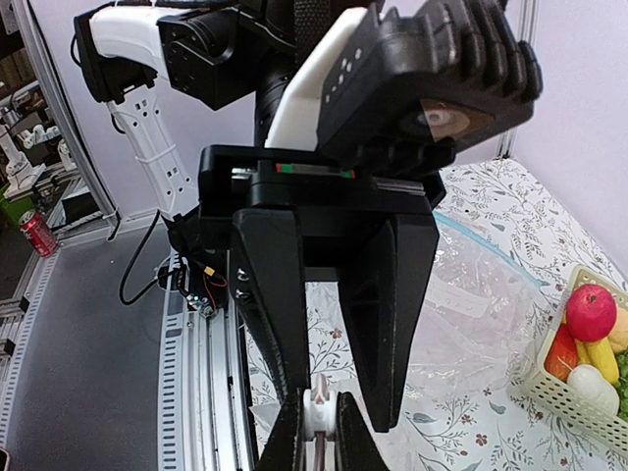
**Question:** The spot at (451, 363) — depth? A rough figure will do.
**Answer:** 41cm

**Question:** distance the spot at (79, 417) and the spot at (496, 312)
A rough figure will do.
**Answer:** 67cm

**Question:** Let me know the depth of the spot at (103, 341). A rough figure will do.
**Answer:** 48cm

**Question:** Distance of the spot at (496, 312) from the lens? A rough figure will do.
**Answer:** 46cm

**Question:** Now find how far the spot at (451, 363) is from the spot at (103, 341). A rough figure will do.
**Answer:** 56cm

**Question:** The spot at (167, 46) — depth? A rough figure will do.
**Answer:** 19cm

